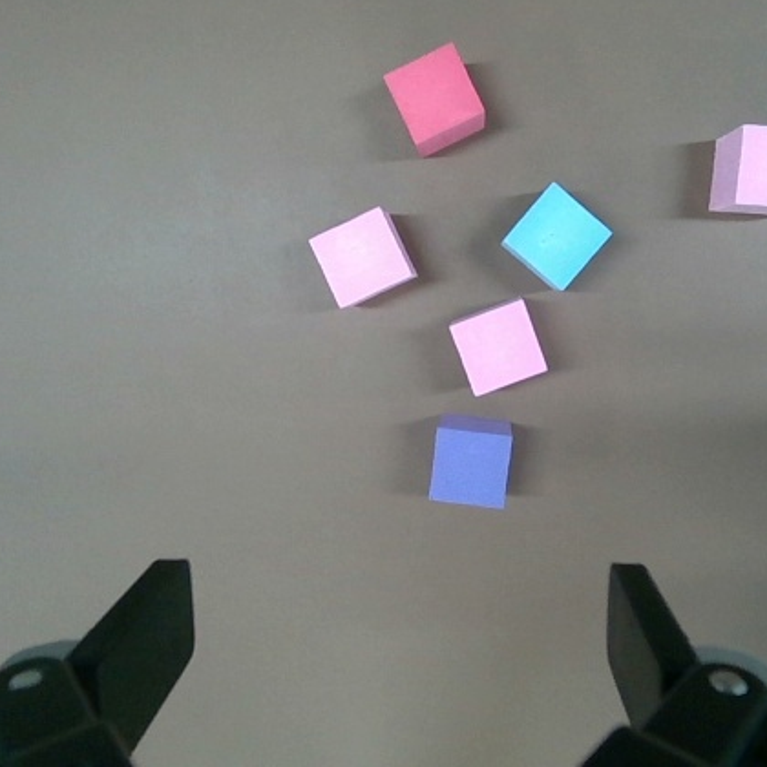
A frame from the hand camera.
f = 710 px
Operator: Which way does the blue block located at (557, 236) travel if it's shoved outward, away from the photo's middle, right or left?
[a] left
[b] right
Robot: [b] right
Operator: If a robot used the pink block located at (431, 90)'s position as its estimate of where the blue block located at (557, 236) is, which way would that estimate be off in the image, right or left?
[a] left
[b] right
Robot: [a] left
